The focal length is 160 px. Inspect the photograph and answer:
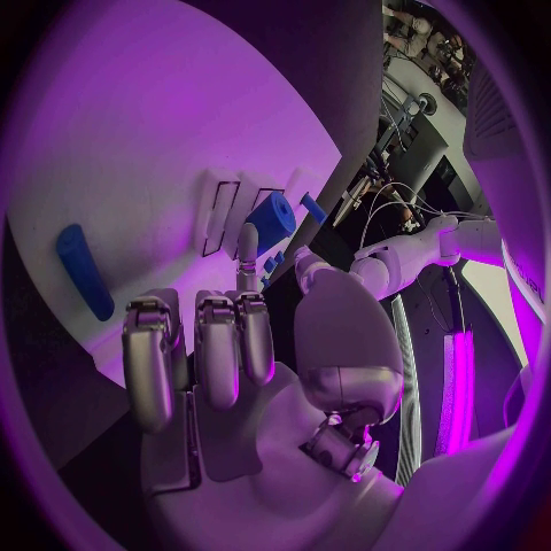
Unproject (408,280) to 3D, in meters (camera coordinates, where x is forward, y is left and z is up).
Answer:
(0.293, -0.338, -0.011)

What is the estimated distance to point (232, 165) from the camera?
0.098 metres

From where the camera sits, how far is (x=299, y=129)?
121 mm

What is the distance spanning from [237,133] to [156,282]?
10.9 cm

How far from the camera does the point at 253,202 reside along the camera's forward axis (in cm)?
11.4

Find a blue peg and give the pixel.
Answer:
(85, 272)

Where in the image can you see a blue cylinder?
(271, 219)

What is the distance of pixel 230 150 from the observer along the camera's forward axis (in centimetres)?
8.8

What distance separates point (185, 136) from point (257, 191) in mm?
60

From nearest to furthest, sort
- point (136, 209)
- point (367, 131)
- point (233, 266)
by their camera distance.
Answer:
point (136, 209) → point (233, 266) → point (367, 131)

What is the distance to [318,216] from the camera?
0.220 m

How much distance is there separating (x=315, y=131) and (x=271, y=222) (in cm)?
11.1

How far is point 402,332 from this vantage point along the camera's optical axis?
209.1 cm

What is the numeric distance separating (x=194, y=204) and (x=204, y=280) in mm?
91

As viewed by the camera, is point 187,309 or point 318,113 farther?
point 187,309

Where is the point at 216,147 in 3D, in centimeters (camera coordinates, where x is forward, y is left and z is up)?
(7.9, 3.3, 6.2)

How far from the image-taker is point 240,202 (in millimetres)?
110

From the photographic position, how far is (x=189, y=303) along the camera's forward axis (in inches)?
6.82

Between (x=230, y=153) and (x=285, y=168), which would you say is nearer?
(x=230, y=153)
